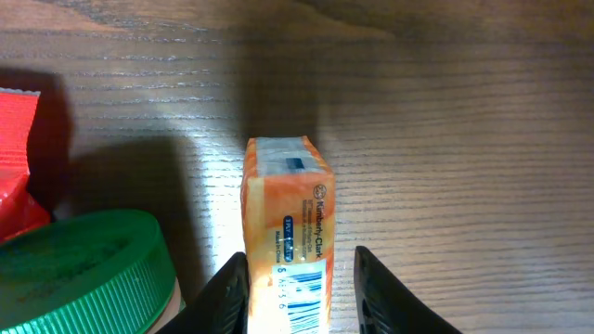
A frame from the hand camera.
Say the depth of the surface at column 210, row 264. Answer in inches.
6 inches.

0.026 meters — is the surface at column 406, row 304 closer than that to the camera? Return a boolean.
false

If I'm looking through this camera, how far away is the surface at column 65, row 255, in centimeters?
I'd estimate 10 centimeters.

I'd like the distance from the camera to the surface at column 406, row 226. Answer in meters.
It's about 0.15 meters away.

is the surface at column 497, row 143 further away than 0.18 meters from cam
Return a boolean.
false

